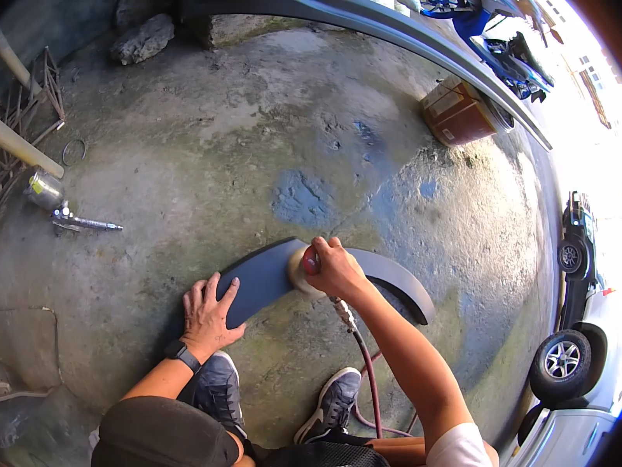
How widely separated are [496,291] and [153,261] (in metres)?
1.394

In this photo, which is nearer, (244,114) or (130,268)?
(130,268)

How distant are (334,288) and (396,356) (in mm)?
160

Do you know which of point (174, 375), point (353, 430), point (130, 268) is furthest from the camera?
point (353, 430)

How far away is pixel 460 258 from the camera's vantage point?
80.3 cm

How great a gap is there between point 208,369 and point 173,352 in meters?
0.138

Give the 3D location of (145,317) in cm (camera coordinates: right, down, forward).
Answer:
(-37.1, 18.7, 42.6)

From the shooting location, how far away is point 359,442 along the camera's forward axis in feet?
1.245

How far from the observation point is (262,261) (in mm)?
533

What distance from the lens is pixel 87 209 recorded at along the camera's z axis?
384 millimetres

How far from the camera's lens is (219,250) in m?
0.506

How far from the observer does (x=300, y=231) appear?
1.890 ft

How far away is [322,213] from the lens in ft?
1.989

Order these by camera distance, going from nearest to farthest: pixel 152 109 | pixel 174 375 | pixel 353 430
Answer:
pixel 174 375 → pixel 152 109 → pixel 353 430

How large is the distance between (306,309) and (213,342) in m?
0.243

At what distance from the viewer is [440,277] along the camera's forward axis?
0.746 metres

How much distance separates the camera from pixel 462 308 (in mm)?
789

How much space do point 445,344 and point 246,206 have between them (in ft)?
2.743

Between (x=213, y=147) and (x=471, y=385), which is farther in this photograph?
(x=471, y=385)

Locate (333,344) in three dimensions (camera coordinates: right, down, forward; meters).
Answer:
(0.063, 0.285, 0.575)

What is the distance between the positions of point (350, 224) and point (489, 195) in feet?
2.959

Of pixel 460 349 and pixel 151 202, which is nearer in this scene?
pixel 151 202

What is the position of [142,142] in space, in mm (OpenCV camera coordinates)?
(-406, -232, 454)
